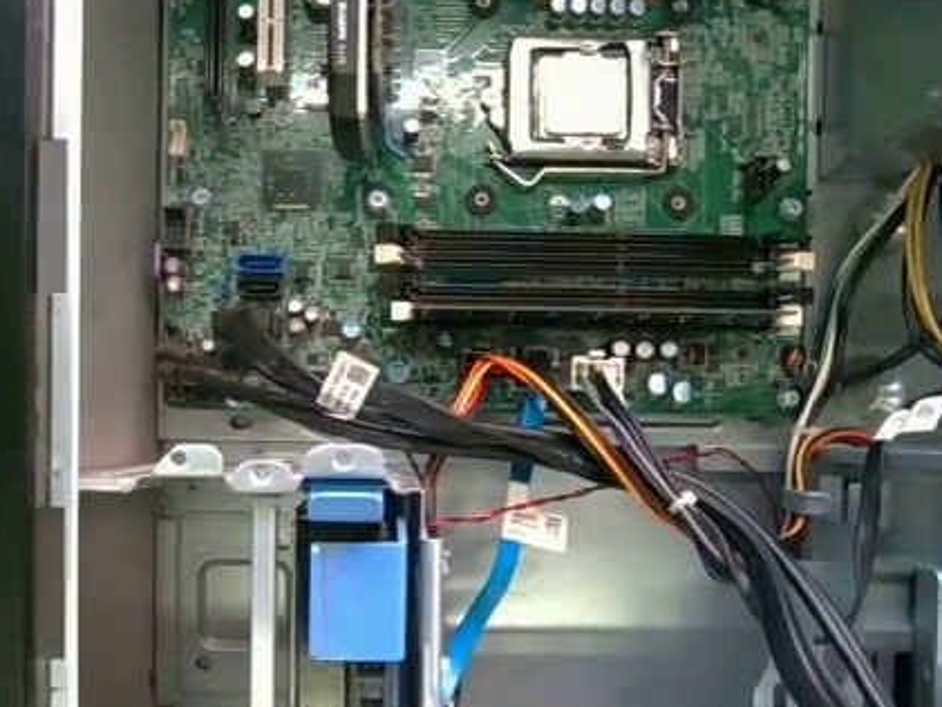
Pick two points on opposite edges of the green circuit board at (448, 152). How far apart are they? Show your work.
Real size ~ 24.2 cm
Endpoints: (166, 147), (806, 159)
Size in pixels = sqrt((806 - 166)**2 + (159 - 147)**2) = 640 px
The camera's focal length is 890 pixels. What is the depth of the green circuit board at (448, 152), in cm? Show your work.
Distance from the camera = focal length * real size / size in pixels = 890 * 24.2 / 640 = 33.7 cm
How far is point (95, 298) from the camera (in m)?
0.269
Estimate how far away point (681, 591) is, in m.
0.357
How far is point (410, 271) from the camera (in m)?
0.327
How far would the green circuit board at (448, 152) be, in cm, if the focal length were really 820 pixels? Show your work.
Distance from the camera = focal length * real size / size in pixels = 820 * 24.2 / 640 = 31.0 cm
